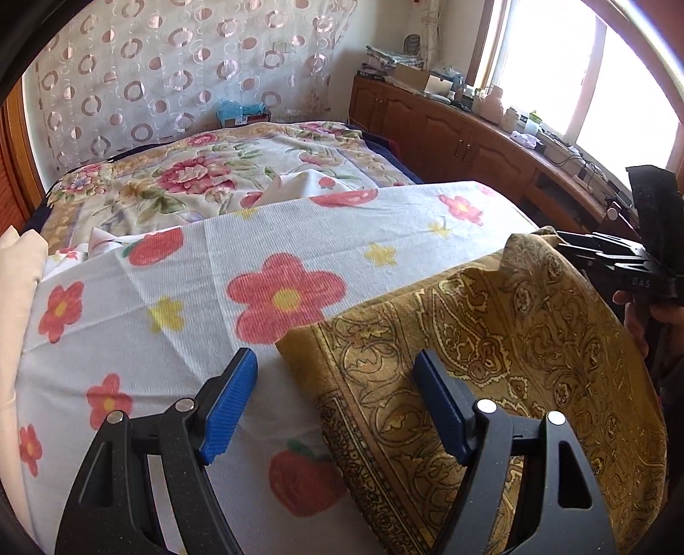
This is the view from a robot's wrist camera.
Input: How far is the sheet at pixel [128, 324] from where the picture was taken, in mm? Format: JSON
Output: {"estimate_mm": 118}
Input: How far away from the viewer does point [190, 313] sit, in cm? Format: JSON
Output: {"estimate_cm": 13.0}
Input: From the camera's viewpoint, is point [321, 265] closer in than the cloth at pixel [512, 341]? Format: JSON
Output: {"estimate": false}
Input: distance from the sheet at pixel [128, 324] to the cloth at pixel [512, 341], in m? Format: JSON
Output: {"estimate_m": 0.220}
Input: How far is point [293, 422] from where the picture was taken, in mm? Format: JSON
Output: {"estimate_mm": 103}
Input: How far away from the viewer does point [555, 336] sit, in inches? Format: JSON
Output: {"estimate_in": 4.6}
